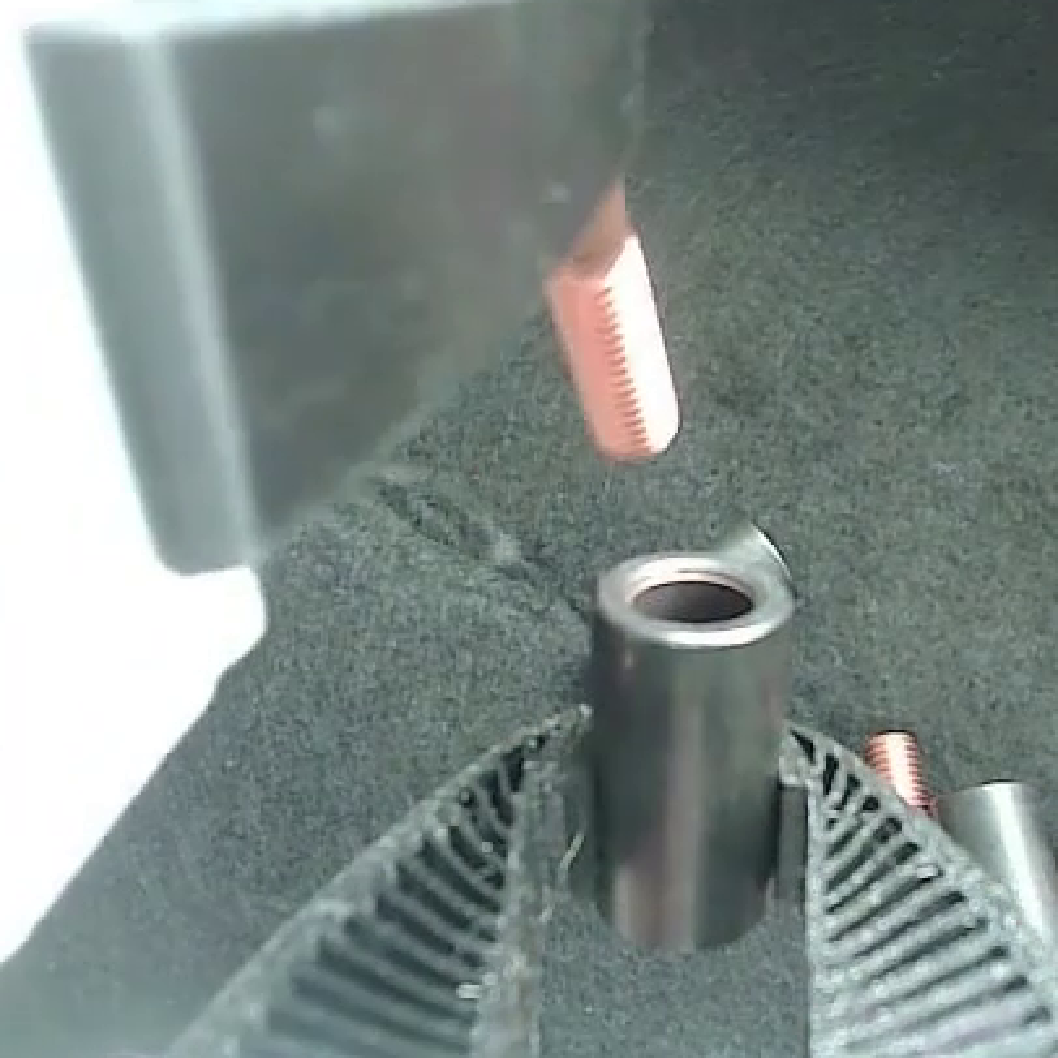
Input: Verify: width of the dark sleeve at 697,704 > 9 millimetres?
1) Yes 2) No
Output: 1
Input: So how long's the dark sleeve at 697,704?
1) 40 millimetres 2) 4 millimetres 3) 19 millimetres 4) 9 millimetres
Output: 1
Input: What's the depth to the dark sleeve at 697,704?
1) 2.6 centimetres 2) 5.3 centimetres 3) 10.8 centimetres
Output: 3
